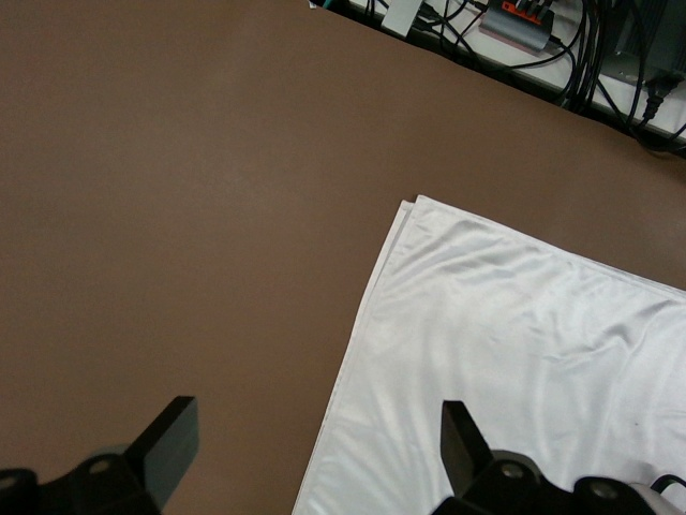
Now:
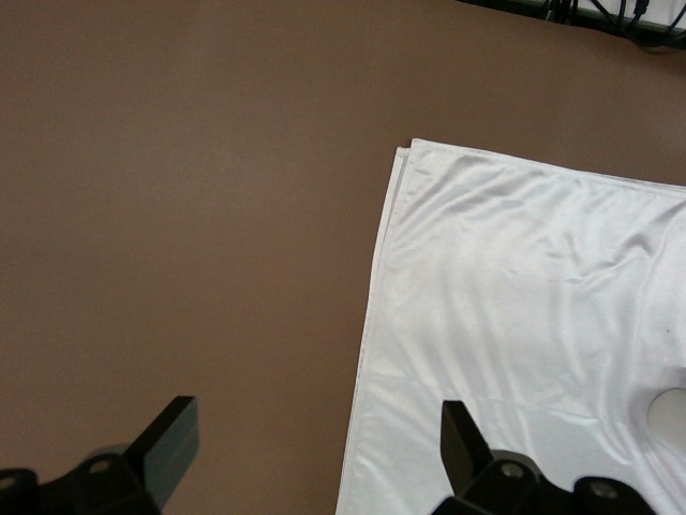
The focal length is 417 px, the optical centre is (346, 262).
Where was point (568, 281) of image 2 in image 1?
[547, 359]
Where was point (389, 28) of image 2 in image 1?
[413, 87]
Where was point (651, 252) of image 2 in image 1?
[630, 344]
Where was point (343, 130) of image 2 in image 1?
[353, 174]
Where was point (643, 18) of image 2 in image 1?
[651, 122]
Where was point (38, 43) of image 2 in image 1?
[74, 39]
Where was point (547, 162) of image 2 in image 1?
[543, 240]
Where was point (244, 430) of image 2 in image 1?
[201, 454]
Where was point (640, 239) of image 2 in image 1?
[621, 330]
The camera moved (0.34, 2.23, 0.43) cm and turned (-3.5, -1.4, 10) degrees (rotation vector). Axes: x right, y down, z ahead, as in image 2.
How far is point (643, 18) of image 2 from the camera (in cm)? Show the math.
Same point in image 1: (651, 122)
Lens distortion: small
Corrected for the turn = (651, 122) rotated by (3.5, 1.4, -10) degrees = (643, 36)
Parallax in y = 36 - 18 = 18 px
Pixels from centre = 36 - 262 = -226 px
Depth = (focal length * move down - pixels from centre * move ahead) / parallax = (417 * 2.23 - (-226) * 0.43) / 18 = (929.91 - (-97.18)) / 18 = 1027.09 / 18 = 57.1 cm
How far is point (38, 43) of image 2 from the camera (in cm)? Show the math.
Same point in image 1: (74, 39)
Lens distortion: small
Corrected for the turn = (74, 39) rotated by (3.5, 1.4, -10) degrees = (43, 61)
Parallax in y = 61 - 43 = 18 px
Pixels from centre = 61 - 262 = -201 px
Depth = (focal length * move down - pixels from centre * move ahead) / parallax = (417 * 2.23 - (-201) * 0.43) / 18 = (929.91 - (-86.43)) / 18 = 1016.34 / 18 = 56.5 cm
